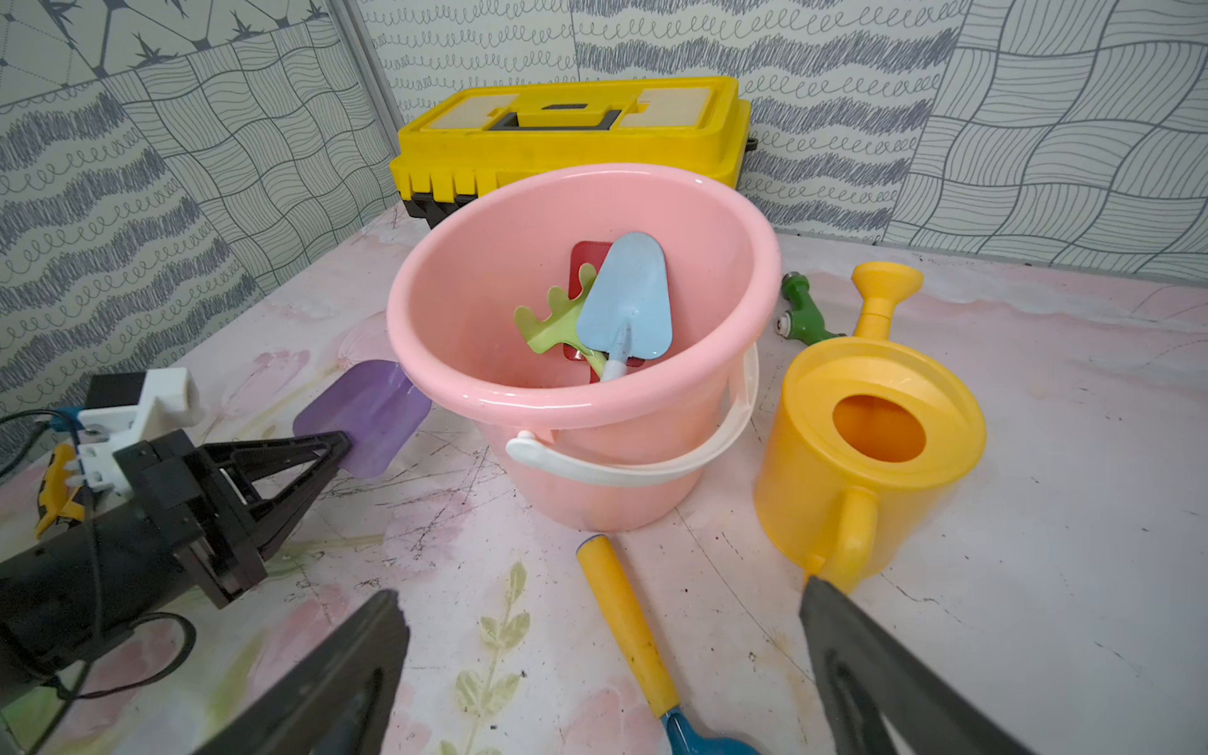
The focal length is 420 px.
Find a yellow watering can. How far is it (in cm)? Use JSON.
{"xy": [878, 431], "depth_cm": 23.8}
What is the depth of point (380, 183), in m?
0.796
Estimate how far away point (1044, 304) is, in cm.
42.0
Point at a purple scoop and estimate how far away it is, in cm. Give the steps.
Pixel: (371, 404)
Endpoints: (330, 386), (404, 443)
Size in pixels = √((404 − 330)² + (443 − 386)²) = 93 px
Physical size ≈ 7.3 cm
Distance = focal length × physical size ÷ size in pixels = 420 × 7.3 ÷ 93 = 33.0 cm
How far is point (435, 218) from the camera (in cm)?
46.9
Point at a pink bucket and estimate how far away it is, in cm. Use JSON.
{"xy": [606, 449], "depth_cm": 19.8}
